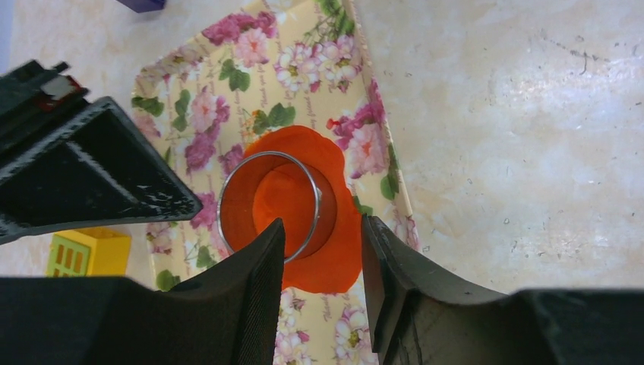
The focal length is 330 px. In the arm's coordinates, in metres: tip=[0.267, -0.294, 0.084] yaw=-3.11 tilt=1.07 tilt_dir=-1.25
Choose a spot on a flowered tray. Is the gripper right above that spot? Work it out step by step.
Flowered tray: at (271, 71)
Spot straight below the gripper: (373, 225)
Offset right in the picture ≈ -0.075 m
Offset up in the picture ≈ 0.111 m
Picture right, in the arm's axes = (cos(yaw), sin(yaw)) = (cos(-3.11), sin(-3.11)) = (-1.000, -0.032)
Picture up, in the arm's axes = (-sin(yaw), cos(yaw)) = (0.032, -1.000)
Move = offset right × picture right + offset up × picture up = -0.075 × (-1.000, -0.032) + 0.111 × (0.032, -1.000) = (0.079, -0.109) m
Target = tip + move = (0.267, -0.294) + (0.079, -0.109) = (0.346, -0.403) m
Length of the move = √(0.079² + (-0.109)²) = 0.135 m
Lined up (within 0.02 m)? 0.135 ≥ 0.02, so no
